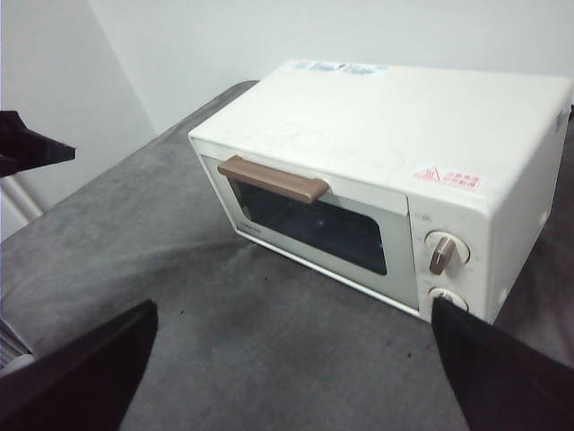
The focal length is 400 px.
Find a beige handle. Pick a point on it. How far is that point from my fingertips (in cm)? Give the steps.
Where the fingertips would meet: pixel (297, 311), depth ≈ 12.3 cm
Beige handle: pixel (301, 189), depth ≈ 37.8 cm
Ahead = object depth − fingertip depth = 37.8 − 12.3 = 25.5 cm
Right of the fingertips ≈ 0.6 cm
Down from the fingertips ≈ -5.3 cm
Straight-line distance = √(ahead² + right² + down²) = √(25.5² + 0.6² + (-5.3)²) = 26.1 cm
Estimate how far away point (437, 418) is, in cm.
38.1
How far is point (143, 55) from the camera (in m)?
1.294
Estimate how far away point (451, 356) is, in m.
0.108
